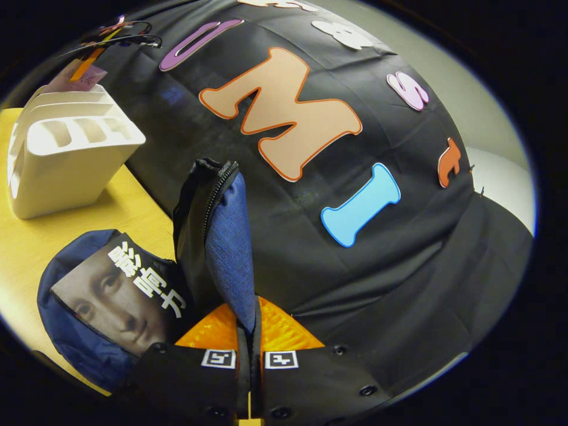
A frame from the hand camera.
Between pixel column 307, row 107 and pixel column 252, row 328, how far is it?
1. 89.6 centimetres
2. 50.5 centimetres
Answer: 2
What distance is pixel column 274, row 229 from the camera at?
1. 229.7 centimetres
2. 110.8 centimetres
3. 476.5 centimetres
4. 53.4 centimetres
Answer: 4
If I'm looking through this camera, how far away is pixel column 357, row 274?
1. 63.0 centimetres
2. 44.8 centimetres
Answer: 1
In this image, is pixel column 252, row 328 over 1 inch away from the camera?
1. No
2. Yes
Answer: 2
